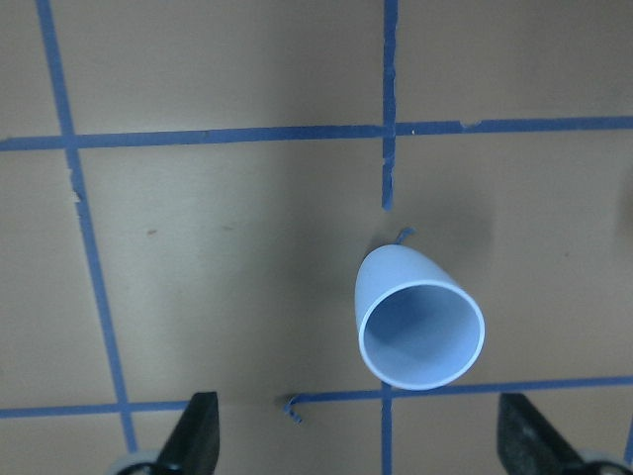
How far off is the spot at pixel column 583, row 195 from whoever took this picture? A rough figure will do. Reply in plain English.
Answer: Looking through the camera, the spot at pixel column 583, row 195 is about 37cm away.
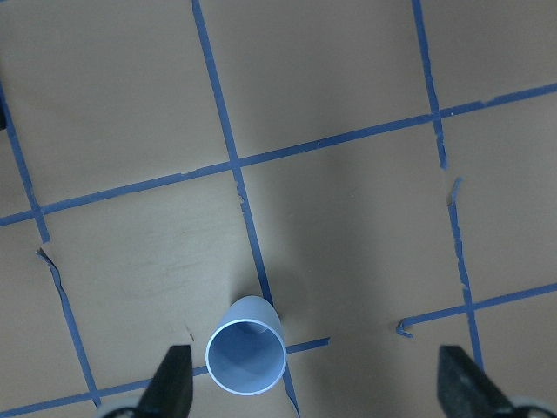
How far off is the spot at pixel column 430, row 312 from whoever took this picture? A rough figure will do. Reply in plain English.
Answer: Looking through the camera, the spot at pixel column 430, row 312 is about 50cm away.
